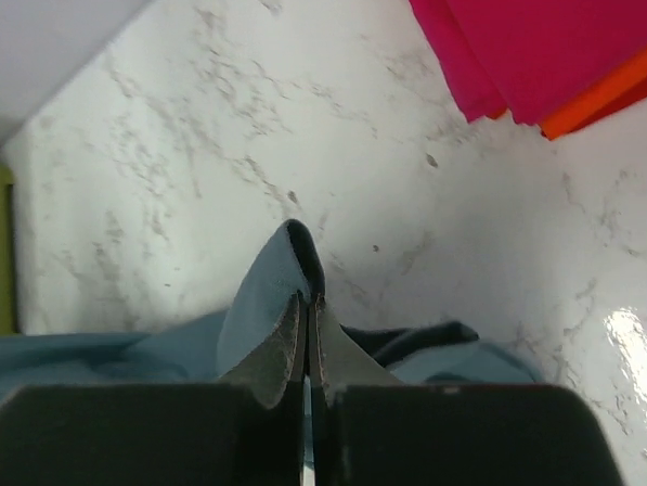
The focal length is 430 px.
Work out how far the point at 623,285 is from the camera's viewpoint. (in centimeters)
approx. 26.1 centimeters
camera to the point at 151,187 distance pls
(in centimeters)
approx. 49.0 centimeters
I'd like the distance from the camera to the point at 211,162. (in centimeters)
approx. 44.4 centimeters
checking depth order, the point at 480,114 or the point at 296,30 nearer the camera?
the point at 480,114
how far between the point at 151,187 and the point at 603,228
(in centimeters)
approx. 44.2 centimeters
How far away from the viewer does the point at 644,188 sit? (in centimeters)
approx. 25.9 centimeters
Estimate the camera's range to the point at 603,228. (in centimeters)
approx. 26.8 centimeters
